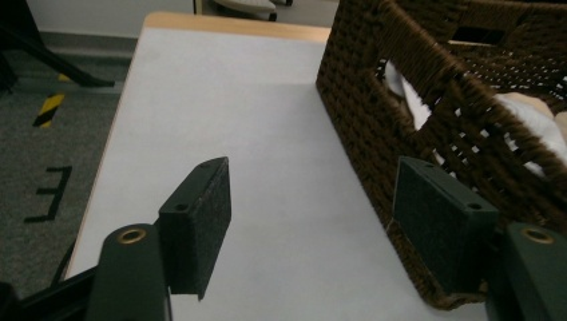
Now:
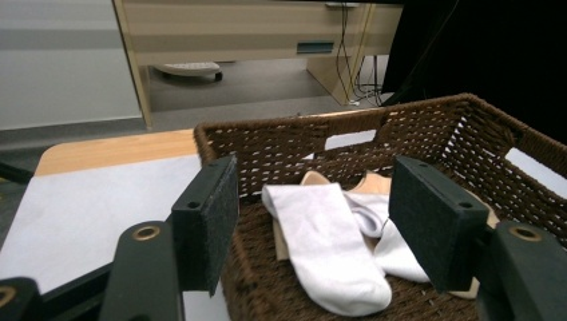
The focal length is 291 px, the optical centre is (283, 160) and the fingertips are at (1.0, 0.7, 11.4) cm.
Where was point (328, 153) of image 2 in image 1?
[451, 46]
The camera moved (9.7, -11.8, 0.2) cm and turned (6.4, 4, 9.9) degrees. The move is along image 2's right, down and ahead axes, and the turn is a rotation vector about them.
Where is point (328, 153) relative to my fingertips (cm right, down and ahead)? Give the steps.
Same point in image 1: (451, 46)
Lens distortion: small
With the camera's turn undone = (451, 46) rotated by (-6.4, -4, -9.9) degrees = (402, 62)
Disparity in y = 62 - 153 = -91 px
Pixels from centre = 62 - 160 = -98 px
Depth = (focal length · move down - pixels from centre · move ahead) / disparity = (291 · (-11.8) - (-98) · 0.2) / (-91) = (-3433.8 - (-19.6)) / (-91) = -3414.2 / (-91) = 37.5 cm
Right of the camera = (x - centre x) · depth / focal length = (328 - 283) · 37.5 / 291 = 5.8 cm
Down from the camera = (y - centre y) · depth / focal length = (153 - 160) · 37.5 / 291 = -0.9 cm
Offset = (right, down, depth) - fingertips = (5.8, -0.9, 37.5) - (1.0, 0.7, 11.4) = (4.8, -1.6, 26.1) cm
Is that point where the fingertips would close? no
